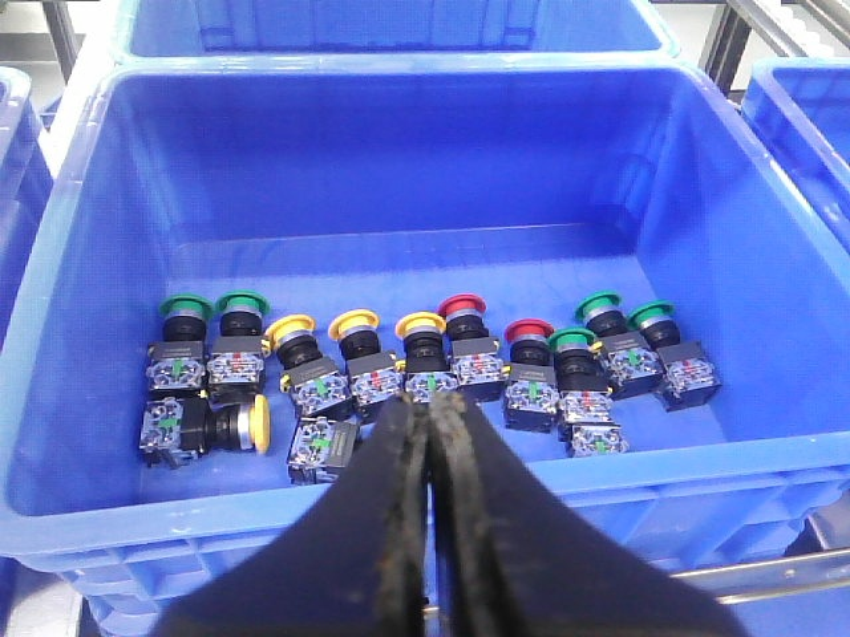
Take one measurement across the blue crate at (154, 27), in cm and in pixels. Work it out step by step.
Real span ~ 41.7 cm
Edge pixels: (116, 29), (667, 29)
Apparent span = 667 - 116 = 551 px
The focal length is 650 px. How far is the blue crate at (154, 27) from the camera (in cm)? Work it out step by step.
Depth = focal length * real span / apparent span = 650 * 41.7 / 551 = 49.2 cm
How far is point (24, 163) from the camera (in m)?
0.401
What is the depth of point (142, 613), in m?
0.331
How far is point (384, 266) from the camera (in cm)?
54.7
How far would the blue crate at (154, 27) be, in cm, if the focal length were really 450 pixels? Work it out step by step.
Depth = focal length * real span / apparent span = 450 * 41.7 / 551 = 34.1 cm
